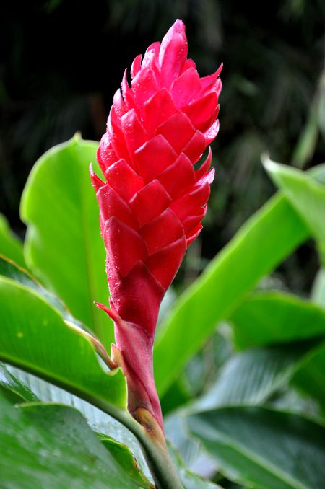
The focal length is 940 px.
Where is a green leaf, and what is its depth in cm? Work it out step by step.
Location: (67, 231)
Endpoints: (54, 146), (106, 345)
Size in the image = sqrt((106 - 54)^2 + (345 - 146)^2) = 206 px
Actual size ≈ 11.0 cm
Depth = focal length * actual size / size in the image = 940 * 11.0 / 206 = 50.2 cm
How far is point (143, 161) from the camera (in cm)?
27.1
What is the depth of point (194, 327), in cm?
51.1
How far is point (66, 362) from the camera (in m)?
0.28
